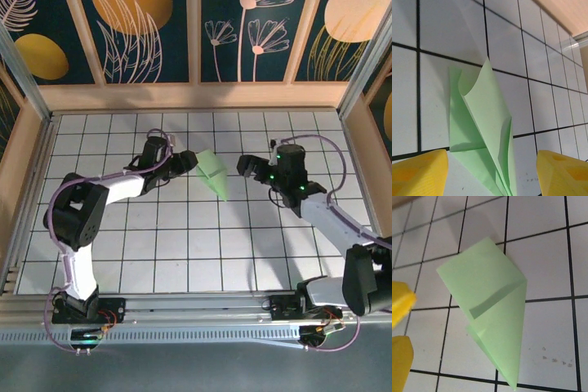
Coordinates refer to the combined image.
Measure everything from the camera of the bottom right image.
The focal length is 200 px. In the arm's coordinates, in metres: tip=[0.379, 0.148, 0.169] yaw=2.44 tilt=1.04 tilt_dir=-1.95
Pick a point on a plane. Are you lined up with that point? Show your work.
Plane: at (491, 299)
Going straight down, the gripper lands at: (582, 363)
Gap right in the picture ≈ -0.104 m
Gap up in the picture ≈ 0.085 m
Picture right, in the arm's axes = (cos(yaw), sin(yaw)) = (cos(2.44), sin(2.44)) = (-0.764, 0.645)
Picture up, in the arm's axes = (-sin(yaw), cos(yaw)) = (-0.645, -0.764)
Move = gap right · picture right + gap up · picture up = -0.104 · (-0.764, 0.645) + 0.085 · (-0.645, -0.764) = (0.025, -0.132) m
New position = tip + move = (0.379, 0.148) + (0.025, -0.132) = (0.404, 0.016) m
Distance to move = √(0.025² + (-0.132)²) = 0.134 m
Lined up (within 0.02 m)? 0.134 ≥ 0.02, so no
